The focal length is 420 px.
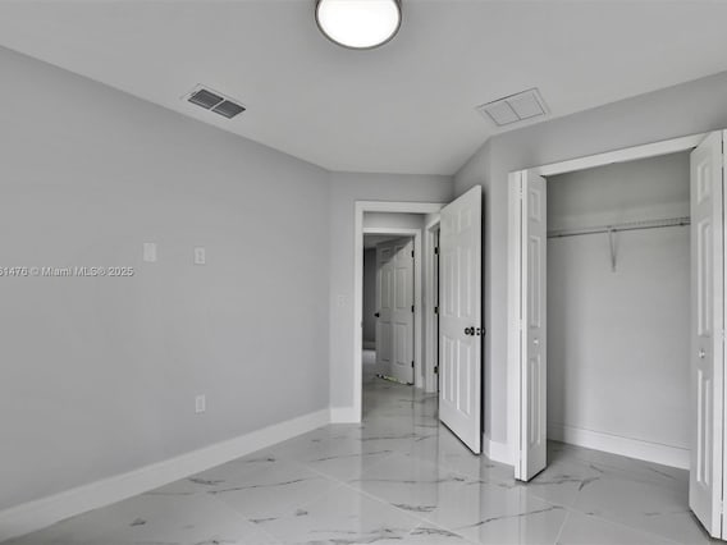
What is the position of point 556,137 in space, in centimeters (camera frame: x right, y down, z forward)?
(136, -96, 294)

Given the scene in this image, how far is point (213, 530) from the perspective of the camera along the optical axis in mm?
2266

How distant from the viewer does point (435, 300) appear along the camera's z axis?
550 cm

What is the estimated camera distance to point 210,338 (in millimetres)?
3140

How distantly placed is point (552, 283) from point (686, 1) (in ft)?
7.48

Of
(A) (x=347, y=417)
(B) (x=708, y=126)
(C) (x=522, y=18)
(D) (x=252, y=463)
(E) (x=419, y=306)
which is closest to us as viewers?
(C) (x=522, y=18)

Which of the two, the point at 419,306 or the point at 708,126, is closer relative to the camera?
the point at 708,126

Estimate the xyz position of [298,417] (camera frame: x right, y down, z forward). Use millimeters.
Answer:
(-572, 1297, 3800)

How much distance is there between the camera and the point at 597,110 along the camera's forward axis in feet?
8.99

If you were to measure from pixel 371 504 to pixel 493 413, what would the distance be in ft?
3.96

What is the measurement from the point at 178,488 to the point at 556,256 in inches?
132

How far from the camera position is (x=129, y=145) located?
2.71 meters

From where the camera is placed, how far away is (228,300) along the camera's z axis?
3.27 meters

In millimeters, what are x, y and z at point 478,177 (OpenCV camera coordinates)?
(971, -806, 3534)

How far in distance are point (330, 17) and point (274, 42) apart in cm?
48

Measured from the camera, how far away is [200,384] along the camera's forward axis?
121 inches

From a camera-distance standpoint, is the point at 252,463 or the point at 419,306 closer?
the point at 252,463

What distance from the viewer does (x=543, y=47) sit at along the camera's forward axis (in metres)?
2.08

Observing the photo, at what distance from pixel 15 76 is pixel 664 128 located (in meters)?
3.63

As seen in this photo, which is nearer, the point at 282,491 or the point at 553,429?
the point at 282,491

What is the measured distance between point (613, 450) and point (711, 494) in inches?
46.9

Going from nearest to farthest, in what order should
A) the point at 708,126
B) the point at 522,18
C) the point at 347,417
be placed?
1. the point at 522,18
2. the point at 708,126
3. the point at 347,417

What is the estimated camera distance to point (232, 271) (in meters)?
3.31
